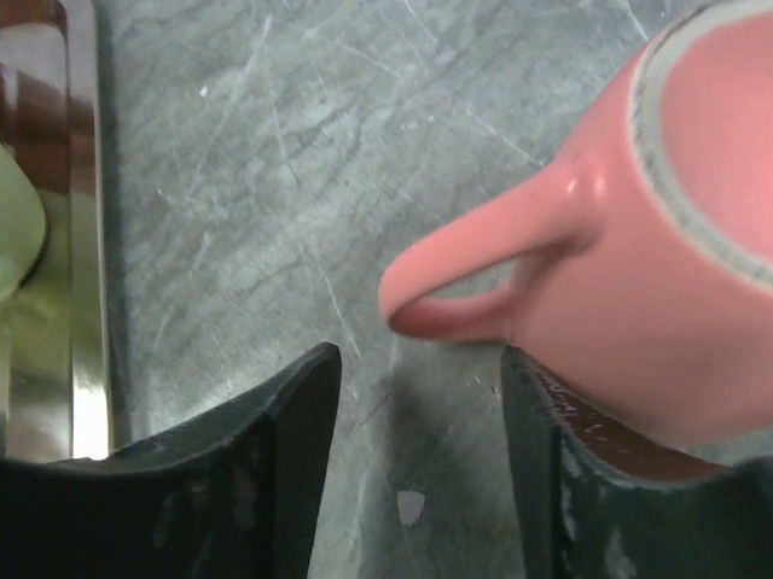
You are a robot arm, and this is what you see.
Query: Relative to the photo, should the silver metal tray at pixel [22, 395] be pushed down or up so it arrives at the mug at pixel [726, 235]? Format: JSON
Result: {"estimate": "up"}
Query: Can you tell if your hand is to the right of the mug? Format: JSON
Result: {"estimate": false}
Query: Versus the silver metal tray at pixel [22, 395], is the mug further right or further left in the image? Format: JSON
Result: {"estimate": "right"}
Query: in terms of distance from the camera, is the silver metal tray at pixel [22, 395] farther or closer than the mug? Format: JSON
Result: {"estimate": "farther"}
